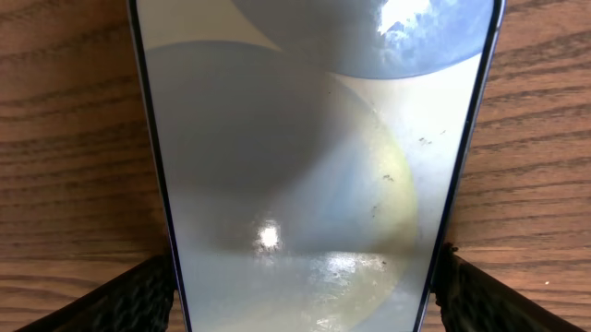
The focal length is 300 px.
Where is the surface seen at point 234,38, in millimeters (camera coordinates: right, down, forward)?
(-13, -26, 61)

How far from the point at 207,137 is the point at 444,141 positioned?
5.5 cm

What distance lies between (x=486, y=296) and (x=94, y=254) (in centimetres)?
11.2

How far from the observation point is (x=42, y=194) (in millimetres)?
86

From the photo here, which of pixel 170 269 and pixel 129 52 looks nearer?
pixel 129 52

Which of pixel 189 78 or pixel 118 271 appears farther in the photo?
pixel 118 271

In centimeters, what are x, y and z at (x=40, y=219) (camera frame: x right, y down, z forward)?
(-7.7, 1.6, 9.0)

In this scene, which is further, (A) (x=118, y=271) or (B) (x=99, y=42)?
(A) (x=118, y=271)

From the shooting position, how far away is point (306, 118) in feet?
0.219

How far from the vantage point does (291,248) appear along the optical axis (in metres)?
0.080

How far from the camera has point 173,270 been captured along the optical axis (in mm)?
93

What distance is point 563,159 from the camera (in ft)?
0.263

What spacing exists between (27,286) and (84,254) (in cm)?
2.7

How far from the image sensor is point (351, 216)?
3.00 inches

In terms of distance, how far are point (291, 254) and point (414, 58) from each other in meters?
0.056

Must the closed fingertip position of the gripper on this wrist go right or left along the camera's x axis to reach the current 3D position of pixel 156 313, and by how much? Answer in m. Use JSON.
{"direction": "left", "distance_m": 0.039}

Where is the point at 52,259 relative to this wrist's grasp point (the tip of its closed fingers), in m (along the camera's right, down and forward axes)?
(-0.078, -0.004, 0.001)

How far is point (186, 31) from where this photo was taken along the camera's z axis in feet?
0.201

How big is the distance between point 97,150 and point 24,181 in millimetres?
25

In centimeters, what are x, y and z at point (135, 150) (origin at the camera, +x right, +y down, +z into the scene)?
(-4.4, -0.4, 8.1)

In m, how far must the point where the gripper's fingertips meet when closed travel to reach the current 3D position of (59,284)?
0.079

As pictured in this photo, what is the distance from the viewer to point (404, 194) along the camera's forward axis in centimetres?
7.4

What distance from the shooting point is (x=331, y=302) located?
0.288 ft
